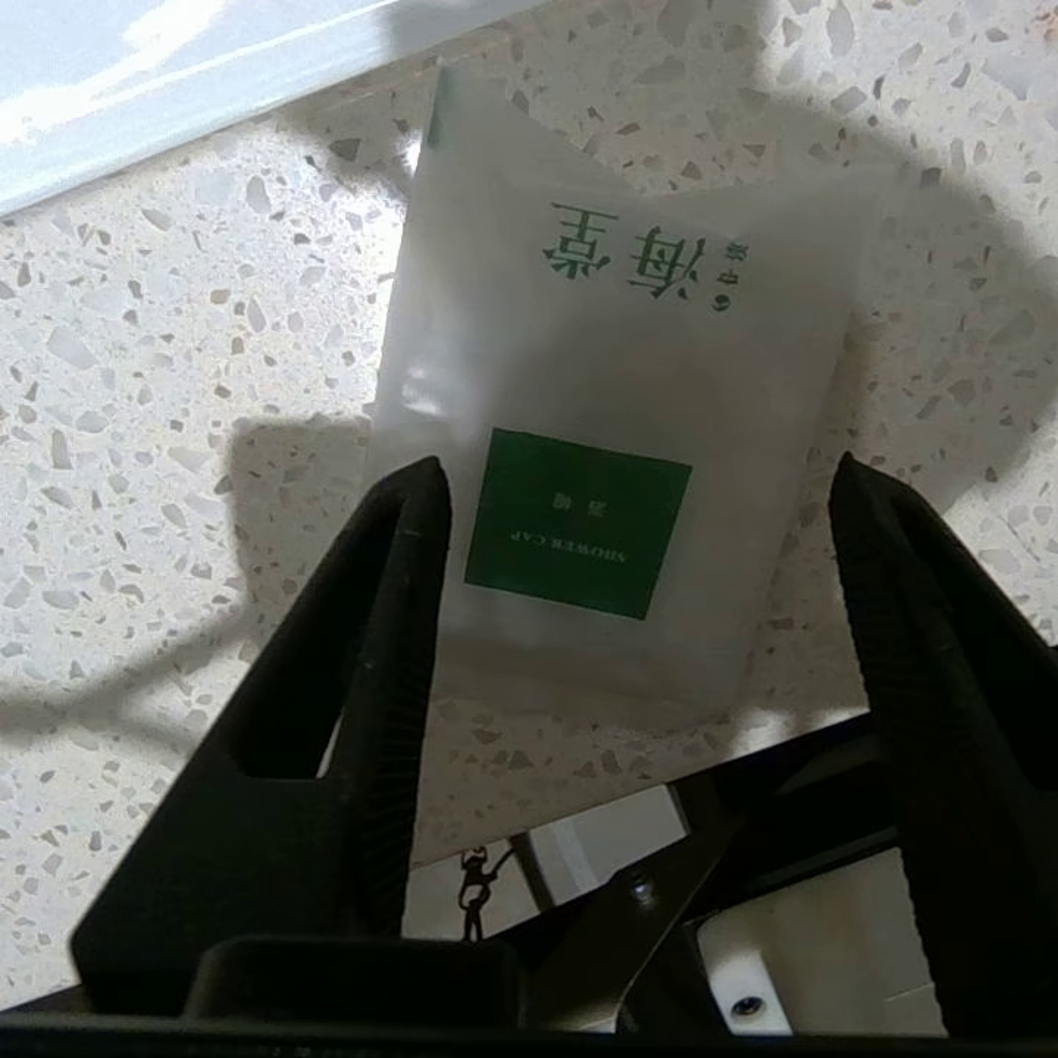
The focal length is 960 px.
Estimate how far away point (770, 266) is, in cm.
12.6
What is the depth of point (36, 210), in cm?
13.2
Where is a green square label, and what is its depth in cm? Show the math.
Position in the image: (581, 504)
Edges: (479, 503), (668, 543)
Span in pixels = √((668 − 479)² + (543 − 503)²) = 193 px
Real span ≈ 2.9 cm
Depth = focal length × real span ÷ span in pixels = 960 × 2.9 ÷ 193 = 14.4 cm
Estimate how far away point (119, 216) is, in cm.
13.3
